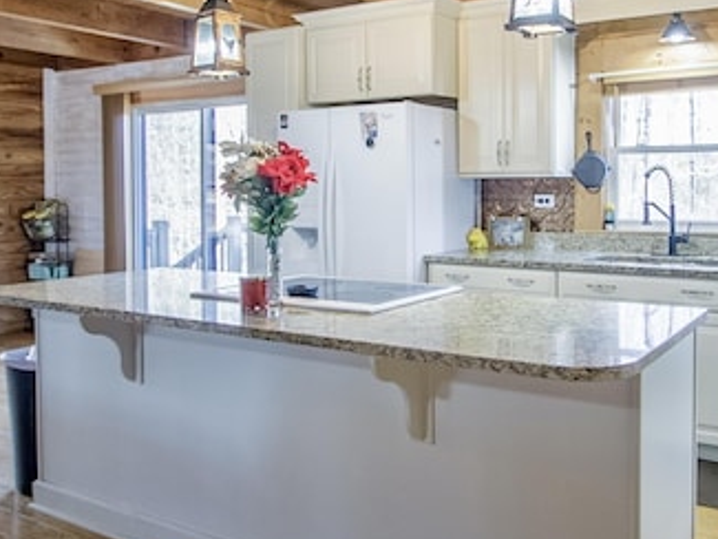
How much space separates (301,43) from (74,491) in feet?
9.22

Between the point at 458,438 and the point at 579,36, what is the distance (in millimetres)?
2890

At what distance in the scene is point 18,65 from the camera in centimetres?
690

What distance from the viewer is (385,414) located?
7.37ft

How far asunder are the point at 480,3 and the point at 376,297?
2.29 metres

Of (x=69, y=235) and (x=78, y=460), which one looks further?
(x=69, y=235)

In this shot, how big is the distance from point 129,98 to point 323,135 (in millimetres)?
3005

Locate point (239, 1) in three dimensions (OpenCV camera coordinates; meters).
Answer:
(-0.78, -1.77, 4.87)

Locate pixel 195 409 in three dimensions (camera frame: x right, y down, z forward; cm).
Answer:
(-55, 47, 272)

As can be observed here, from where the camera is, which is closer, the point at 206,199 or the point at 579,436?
the point at 579,436

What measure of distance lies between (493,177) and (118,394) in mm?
2383

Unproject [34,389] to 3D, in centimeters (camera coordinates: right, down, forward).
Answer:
(-135, 49, 341)

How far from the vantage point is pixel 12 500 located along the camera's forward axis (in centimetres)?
340

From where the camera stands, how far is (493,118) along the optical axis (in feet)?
13.7

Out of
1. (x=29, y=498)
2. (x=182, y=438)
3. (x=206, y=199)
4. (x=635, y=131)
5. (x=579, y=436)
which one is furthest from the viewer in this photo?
(x=206, y=199)

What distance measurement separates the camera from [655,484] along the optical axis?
1.94 meters

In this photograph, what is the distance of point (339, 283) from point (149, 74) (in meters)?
4.09

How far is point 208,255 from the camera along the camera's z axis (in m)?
6.42

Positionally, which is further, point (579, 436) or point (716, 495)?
point (716, 495)

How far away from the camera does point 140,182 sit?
6.76m

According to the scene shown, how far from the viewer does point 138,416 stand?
9.56 ft

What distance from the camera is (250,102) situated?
4907 mm

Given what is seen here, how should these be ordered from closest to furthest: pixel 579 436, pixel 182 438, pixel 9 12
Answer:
pixel 579 436 < pixel 182 438 < pixel 9 12
